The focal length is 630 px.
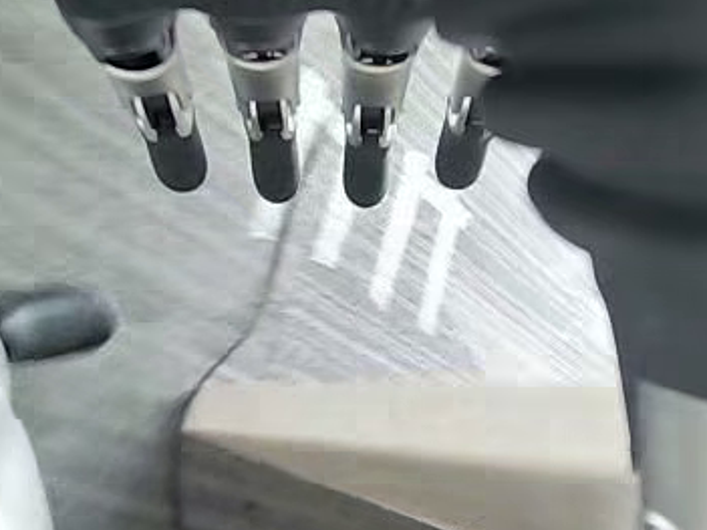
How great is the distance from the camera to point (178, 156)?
168 mm

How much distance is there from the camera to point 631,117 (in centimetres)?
6.4

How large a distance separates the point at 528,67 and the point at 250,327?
2.486 ft

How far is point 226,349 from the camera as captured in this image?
2.556 feet

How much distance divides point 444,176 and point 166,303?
62.1 cm

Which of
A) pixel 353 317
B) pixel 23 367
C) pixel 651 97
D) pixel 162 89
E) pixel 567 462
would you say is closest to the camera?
pixel 651 97

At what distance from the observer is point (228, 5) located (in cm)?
9.2

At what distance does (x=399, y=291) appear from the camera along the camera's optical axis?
992 millimetres

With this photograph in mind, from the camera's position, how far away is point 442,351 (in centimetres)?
104.0

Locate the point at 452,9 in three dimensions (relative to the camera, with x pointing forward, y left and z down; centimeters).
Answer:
(7.2, -1.1, -2.7)

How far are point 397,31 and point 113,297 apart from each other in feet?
2.173

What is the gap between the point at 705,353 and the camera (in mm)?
71

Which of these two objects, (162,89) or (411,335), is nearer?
(162,89)

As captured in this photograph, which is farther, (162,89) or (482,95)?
(162,89)

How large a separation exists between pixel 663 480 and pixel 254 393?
617mm

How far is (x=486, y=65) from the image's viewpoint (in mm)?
105

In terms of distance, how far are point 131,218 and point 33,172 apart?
104mm

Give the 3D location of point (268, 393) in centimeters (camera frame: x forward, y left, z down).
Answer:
(64.6, 8.9, 13.4)

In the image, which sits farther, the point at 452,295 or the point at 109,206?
the point at 452,295

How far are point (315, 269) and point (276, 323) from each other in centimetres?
10.3

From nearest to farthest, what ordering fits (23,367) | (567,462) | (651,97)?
1. (651,97)
2. (567,462)
3. (23,367)

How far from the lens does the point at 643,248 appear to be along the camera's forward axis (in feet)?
0.230

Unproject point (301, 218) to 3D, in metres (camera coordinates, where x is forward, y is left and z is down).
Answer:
(0.885, 0.072, -0.061)
